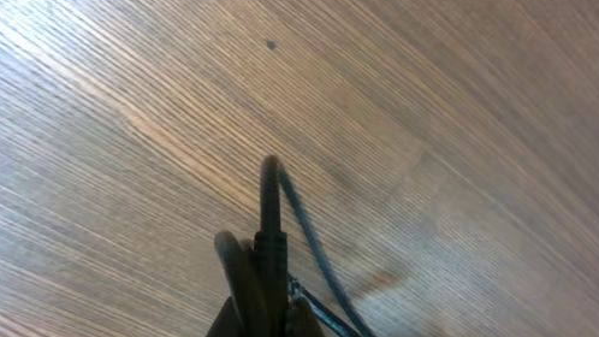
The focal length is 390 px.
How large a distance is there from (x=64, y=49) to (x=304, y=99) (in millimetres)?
131

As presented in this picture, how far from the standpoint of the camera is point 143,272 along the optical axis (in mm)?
218

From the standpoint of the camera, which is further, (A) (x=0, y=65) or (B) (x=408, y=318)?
(B) (x=408, y=318)

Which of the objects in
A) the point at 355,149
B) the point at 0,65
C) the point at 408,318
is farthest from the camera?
the point at 408,318

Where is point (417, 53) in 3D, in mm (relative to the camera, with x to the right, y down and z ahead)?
(73, -71, 251)

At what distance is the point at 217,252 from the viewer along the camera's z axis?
0.230 m

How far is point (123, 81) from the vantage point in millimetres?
200

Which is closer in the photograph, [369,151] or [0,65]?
[0,65]

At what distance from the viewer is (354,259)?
0.853ft

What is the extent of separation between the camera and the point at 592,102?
0.988 ft

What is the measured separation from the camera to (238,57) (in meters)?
0.217

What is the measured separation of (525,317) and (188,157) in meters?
0.288

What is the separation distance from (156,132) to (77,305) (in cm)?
10.9

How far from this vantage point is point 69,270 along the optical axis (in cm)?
20.5

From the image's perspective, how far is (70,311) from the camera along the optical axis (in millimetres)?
209

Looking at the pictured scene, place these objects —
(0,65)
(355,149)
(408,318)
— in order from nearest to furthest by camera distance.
(0,65), (355,149), (408,318)

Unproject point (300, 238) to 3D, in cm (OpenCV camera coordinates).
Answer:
(0.0, 4.4, 24.5)

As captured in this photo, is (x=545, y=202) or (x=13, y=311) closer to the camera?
(x=13, y=311)

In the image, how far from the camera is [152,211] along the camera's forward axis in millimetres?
215

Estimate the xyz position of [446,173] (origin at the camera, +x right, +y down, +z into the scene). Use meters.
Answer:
(0.099, 0.004, 0.272)

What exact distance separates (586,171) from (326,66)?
0.223 m

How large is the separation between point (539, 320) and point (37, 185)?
0.371 metres

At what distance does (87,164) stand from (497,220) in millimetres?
275
